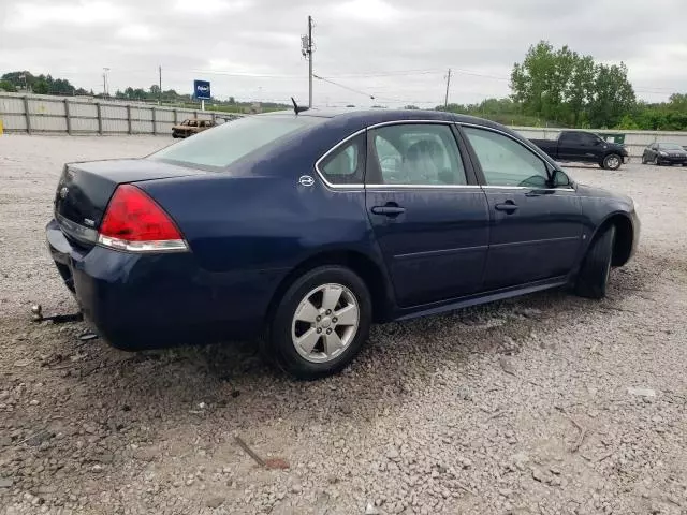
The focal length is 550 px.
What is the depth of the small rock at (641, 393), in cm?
319.1
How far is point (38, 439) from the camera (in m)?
2.502
